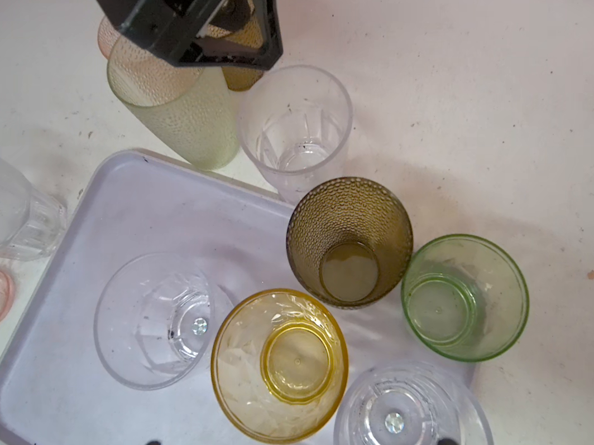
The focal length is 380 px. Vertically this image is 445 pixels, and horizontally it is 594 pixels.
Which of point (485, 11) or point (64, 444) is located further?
point (485, 11)

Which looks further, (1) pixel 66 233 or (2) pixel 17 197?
(1) pixel 66 233

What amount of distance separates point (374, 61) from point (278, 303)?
0.839ft

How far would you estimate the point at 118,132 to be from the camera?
405 millimetres

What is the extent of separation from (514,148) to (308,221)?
0.210m

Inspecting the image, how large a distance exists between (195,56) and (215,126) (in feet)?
0.431

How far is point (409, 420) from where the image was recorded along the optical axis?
0.217m

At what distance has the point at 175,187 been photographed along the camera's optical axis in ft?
1.215

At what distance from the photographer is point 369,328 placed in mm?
304

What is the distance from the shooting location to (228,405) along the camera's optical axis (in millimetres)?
219

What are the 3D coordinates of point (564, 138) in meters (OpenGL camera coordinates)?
(0.231, 0.068, -0.334)

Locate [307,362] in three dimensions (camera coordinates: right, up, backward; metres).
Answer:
(0.008, -0.107, -0.300)

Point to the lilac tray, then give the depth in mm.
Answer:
(51, 395), 323 mm

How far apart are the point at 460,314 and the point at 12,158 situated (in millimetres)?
476

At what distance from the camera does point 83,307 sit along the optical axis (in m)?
0.345

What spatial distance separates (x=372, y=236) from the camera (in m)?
0.299

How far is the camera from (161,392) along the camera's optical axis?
31.2cm
